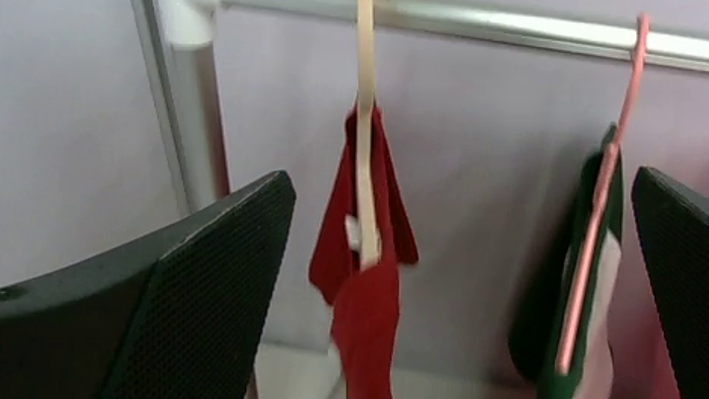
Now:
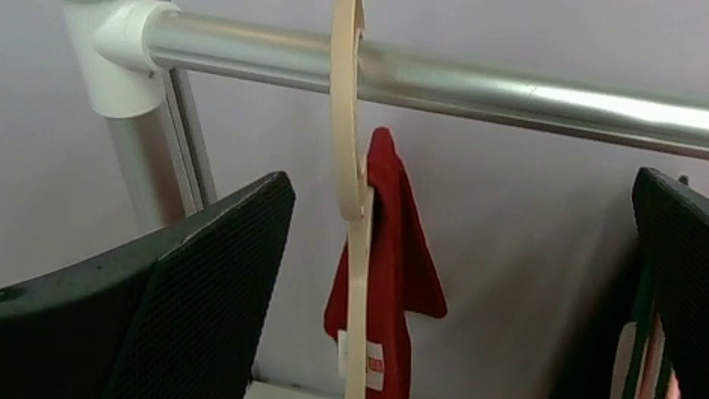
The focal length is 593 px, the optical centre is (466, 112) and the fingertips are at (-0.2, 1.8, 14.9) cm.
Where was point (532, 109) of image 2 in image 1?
[495, 31]
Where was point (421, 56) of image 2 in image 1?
out of view
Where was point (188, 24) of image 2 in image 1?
out of view
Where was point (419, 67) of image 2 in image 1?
[413, 2]
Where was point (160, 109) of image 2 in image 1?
[213, 45]
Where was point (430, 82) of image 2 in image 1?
[420, 13]
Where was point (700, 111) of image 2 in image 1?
[616, 28]
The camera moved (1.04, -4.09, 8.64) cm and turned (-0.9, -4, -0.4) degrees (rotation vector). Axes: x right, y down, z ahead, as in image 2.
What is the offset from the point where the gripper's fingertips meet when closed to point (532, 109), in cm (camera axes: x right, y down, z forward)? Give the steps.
Match in image 1: (495, 31)
Lens distortion: small
Without the rotation = (495, 31) rotated by (0.9, 4, 0.4) degrees = (537, 21)
Parallax in y = 21 - 109 = -88 px
Pixels from centre = 21 - 112 = -91 px
Depth = (focal length * move down - pixels from centre * move ahead) / parallax = (593 * (-4.09) - (-91) * 8.64) / (-88) = (-2425.37 - (-786.24)) / (-88) = -1639.13 / (-88) = 18.6 cm
Right of the camera = (x - centre x) * depth / focal length = (532 - 466) * 18.6 / 593 = 2.1 cm
Down from the camera = (y - centre y) * depth / focal length = (109 - 112) * 18.6 / 593 = -0.1 cm
From the fingertips = (right, down, depth) - fingertips = (2.1, -0.1, 18.6) - (-0.2, 1.8, 14.9) = (2.3, -1.9, 3.7) cm
If I closed now, would that point be between the fingertips? no
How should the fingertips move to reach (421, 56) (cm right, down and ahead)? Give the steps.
Match in image 1: out of view, so can't triangulate
Estimated depth ≈ 19.0 cm
Right of the camera = (x - centre x) * depth / focal length = (421 - 466) * 19.0 / 593 = -1.4 cm
Down from the camera = (y - centre y) * depth / focal length = (56 - 112) * 19.0 / 593 = -1.8 cm
From the fingertips = (right, down, depth) - fingertips = (-1.4, -1.8, 19.0) - (-0.2, 1.8, 14.9) = (-1.2, -3.6, 4.1) cm
If I closed now, would that point be between the fingertips? no
